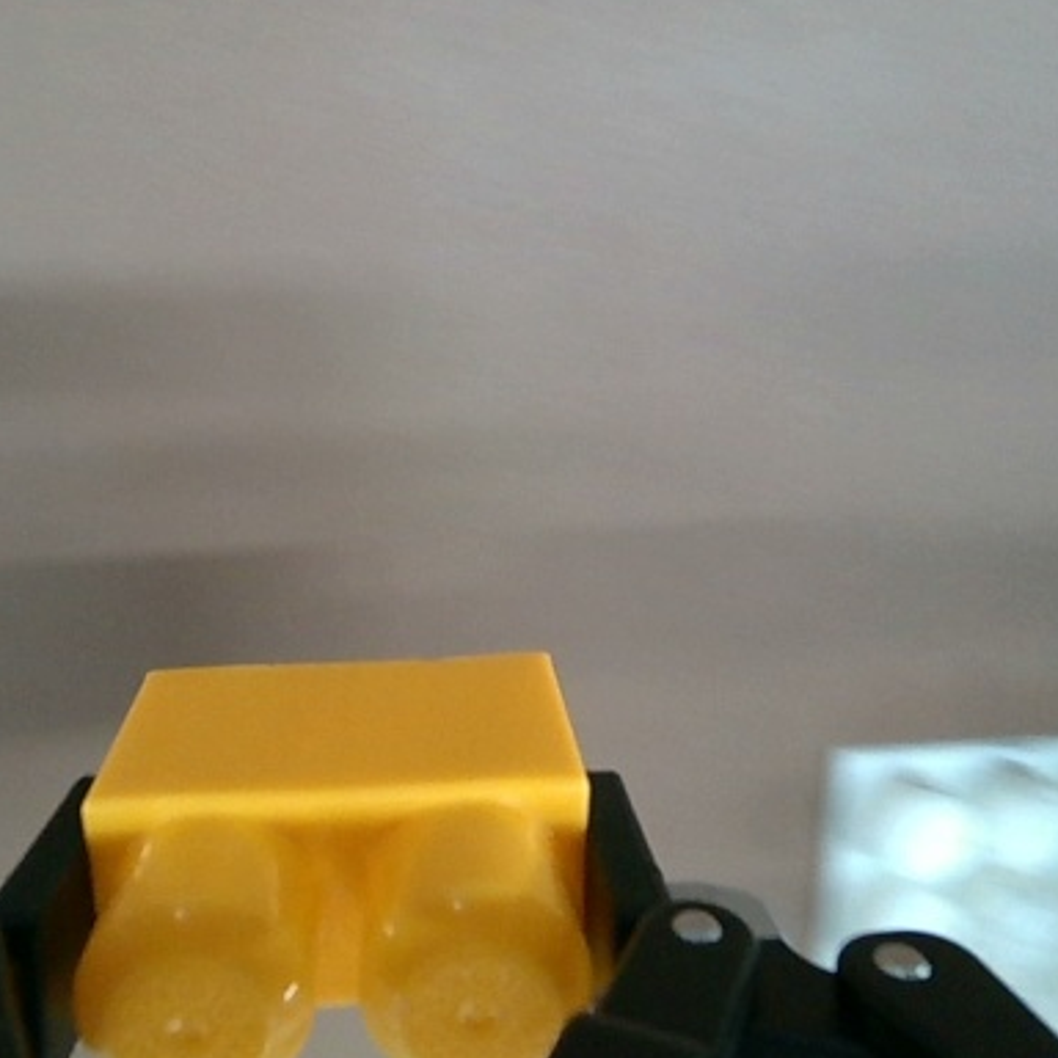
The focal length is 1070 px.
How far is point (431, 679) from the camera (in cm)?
15.8
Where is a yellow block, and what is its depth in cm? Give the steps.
Pixel: (315, 830)
Edge pixels: (92, 859), (579, 859)
Apparent size = 579 − 92 = 487 px
Real size ≈ 6.0 cm
Distance from the camera = focal length × real size ÷ apparent size = 1070 × 6.0 ÷ 487 = 13.2 cm
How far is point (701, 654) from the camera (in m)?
0.30
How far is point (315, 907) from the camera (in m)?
0.13
